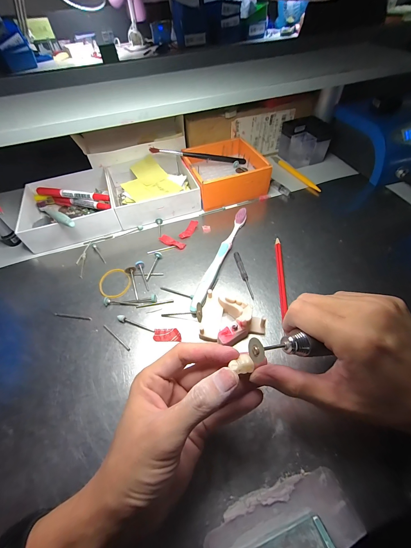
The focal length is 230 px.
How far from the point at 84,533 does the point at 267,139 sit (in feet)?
1.827

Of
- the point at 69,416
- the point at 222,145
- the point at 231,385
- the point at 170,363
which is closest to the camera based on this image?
the point at 231,385

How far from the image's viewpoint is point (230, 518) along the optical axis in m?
0.164

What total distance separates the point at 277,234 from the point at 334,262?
3.27 inches

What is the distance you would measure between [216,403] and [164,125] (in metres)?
0.505

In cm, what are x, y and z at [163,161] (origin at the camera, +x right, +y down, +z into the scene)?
(-7.8, -20.9, 43.0)

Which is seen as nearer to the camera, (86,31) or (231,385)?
(231,385)

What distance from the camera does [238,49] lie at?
1334mm

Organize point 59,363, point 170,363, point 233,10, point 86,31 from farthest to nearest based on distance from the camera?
point 86,31
point 233,10
point 59,363
point 170,363

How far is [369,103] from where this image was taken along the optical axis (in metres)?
0.391

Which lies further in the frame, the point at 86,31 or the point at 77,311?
the point at 86,31

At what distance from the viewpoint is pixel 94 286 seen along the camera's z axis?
29.2 centimetres

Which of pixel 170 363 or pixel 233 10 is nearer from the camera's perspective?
pixel 170 363

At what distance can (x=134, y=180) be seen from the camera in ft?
1.321

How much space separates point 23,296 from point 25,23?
194.9 centimetres

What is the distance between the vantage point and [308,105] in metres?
0.437

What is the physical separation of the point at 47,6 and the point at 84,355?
211.6 centimetres

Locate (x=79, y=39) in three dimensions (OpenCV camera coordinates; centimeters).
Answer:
(-79.2, -147.2, 144.5)

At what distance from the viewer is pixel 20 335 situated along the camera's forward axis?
0.846 feet

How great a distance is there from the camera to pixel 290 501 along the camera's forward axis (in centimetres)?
16.6

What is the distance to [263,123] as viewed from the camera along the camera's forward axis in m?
0.429

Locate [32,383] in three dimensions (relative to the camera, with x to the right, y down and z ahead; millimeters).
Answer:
(-168, 106, 224)

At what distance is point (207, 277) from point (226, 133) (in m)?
0.299
